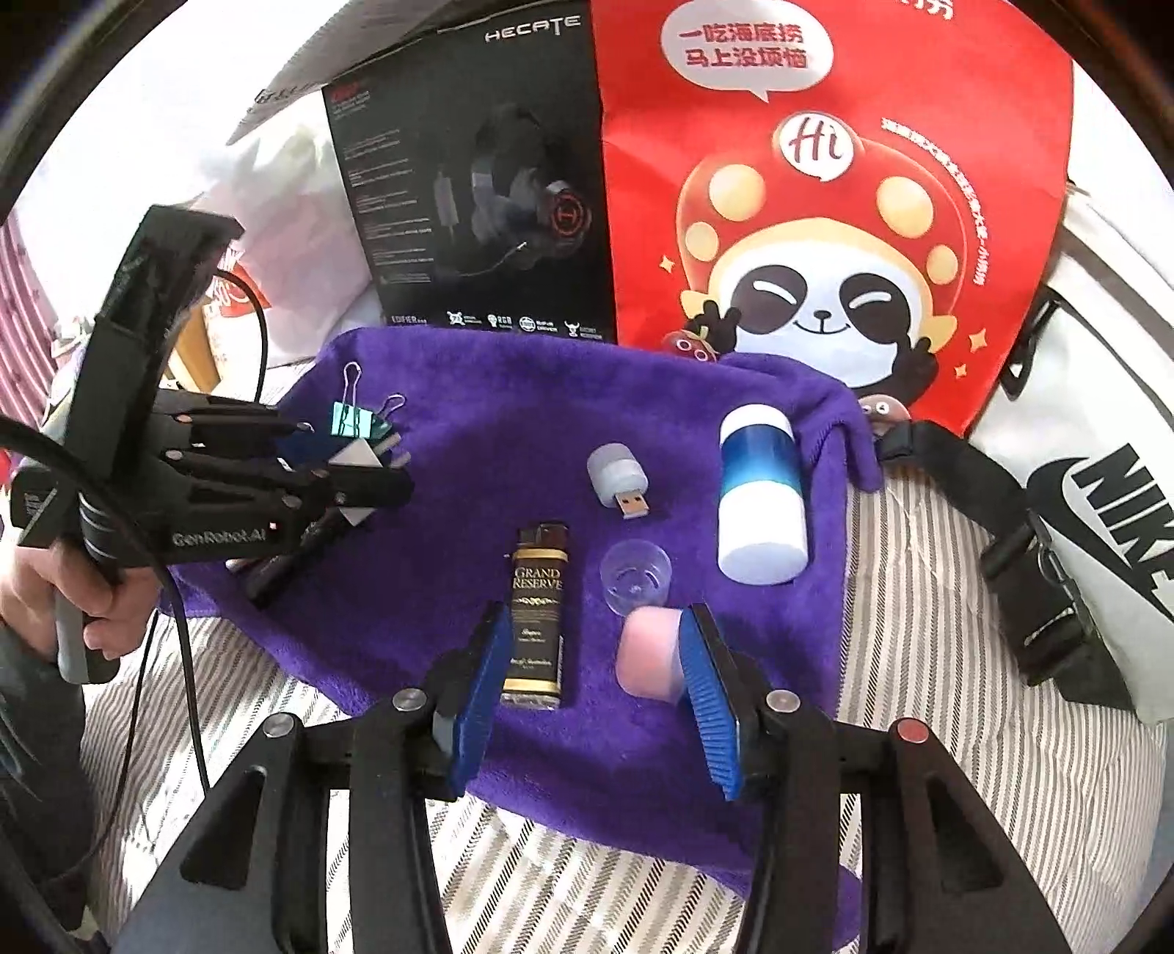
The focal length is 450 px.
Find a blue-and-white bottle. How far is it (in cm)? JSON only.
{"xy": [759, 500], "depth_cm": 16.2}
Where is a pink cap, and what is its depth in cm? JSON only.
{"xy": [650, 652], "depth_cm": 14.6}
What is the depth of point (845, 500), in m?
0.163
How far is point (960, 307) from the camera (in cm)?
15.1
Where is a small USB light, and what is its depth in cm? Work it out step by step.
Location: (621, 478)
Endpoints: (602, 445), (636, 517)
Size in the image = sqrt((636 - 602)^2 + (517 - 445)^2) = 80 px
Actual size ≈ 3.5 cm
Distance from the camera = focal length * actual size / size in the image = 450 * 3.5 / 80 = 19.7 cm
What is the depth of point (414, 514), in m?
0.214
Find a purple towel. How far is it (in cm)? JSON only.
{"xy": [513, 410], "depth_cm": 25.3}
